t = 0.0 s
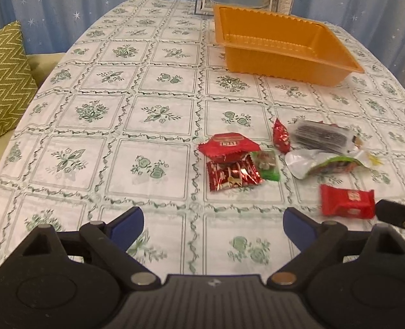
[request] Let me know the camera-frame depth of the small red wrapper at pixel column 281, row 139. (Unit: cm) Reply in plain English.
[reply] Approximately 27.2 cm.
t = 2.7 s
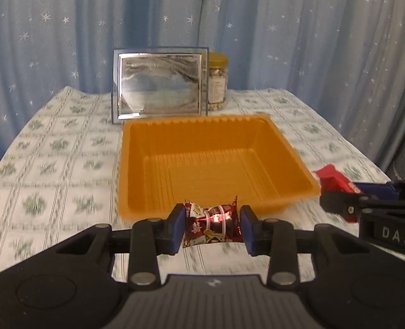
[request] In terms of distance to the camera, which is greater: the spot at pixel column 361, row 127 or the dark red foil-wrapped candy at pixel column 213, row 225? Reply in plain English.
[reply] It's the spot at pixel column 361, row 127.
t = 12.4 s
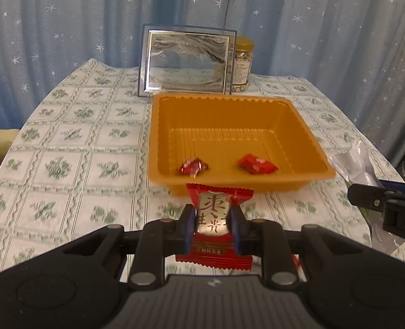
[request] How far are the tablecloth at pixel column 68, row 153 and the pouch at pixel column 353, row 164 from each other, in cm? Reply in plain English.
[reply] About 42.1 cm, straight-line.
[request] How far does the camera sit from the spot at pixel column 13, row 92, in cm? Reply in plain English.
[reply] Around 67.6 cm.
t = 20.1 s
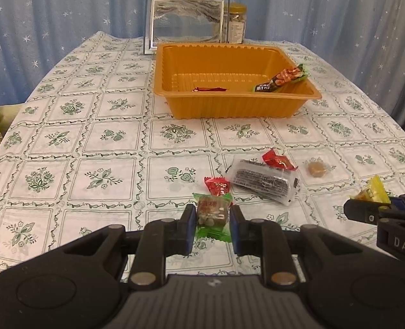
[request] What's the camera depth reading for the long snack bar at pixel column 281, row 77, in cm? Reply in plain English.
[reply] 40.0 cm or so.
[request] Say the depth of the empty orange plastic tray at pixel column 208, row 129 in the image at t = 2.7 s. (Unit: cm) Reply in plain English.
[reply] I'd say 43.5 cm.
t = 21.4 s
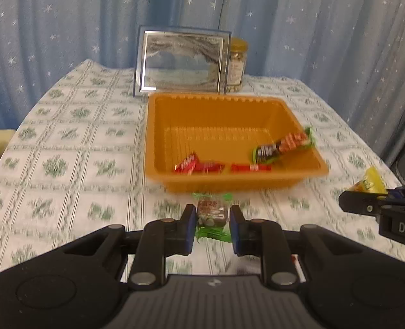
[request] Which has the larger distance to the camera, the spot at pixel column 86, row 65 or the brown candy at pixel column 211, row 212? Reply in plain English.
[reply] I'd go with the spot at pixel column 86, row 65.
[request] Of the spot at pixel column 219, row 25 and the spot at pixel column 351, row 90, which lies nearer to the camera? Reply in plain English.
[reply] The closer one is the spot at pixel column 219, row 25.
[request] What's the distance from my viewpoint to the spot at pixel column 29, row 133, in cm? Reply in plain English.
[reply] About 40.1 cm from the camera.
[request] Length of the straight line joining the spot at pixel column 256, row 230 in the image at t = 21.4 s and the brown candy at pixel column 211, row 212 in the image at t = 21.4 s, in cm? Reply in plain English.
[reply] I'd say 5.6 cm.
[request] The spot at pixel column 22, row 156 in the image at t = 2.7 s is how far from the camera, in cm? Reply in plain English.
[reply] 40.5 cm from the camera.
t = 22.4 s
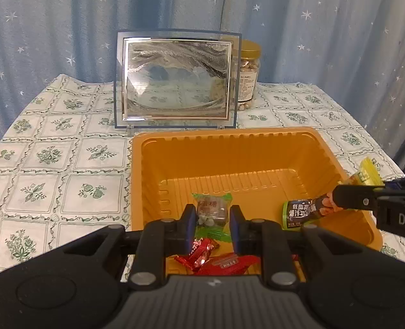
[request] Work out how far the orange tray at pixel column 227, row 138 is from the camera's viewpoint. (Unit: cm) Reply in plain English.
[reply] 31.8 cm.
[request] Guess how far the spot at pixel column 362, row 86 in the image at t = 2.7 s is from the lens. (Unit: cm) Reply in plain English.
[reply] The depth is 94.2 cm.
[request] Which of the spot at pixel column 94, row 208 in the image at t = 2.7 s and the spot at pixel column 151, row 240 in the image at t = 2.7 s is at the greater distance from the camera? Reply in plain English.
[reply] The spot at pixel column 94, row 208 in the image at t = 2.7 s, by depth.
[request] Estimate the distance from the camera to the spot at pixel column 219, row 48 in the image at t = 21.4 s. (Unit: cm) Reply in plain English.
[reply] Estimated at 51.3 cm.
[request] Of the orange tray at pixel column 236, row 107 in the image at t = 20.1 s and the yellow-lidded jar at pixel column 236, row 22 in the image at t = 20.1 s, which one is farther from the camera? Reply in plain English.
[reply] I'd go with the yellow-lidded jar.
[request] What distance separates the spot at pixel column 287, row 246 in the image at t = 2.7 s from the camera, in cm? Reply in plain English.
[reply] 7.8 cm or so.
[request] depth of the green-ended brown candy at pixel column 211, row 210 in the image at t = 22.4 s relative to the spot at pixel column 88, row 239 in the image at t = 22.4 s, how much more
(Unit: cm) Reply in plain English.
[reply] Looks like 7.3 cm.
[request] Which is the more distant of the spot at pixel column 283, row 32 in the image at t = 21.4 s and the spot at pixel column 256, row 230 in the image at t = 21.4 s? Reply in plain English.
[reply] My answer is the spot at pixel column 283, row 32 in the image at t = 21.4 s.
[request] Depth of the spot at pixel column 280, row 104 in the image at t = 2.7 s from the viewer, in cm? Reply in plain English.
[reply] Close to 67.9 cm.
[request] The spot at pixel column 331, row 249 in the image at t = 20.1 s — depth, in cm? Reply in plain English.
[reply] It's 7.8 cm away.
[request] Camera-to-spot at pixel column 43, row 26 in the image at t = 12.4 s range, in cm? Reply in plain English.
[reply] It's about 55.7 cm away.
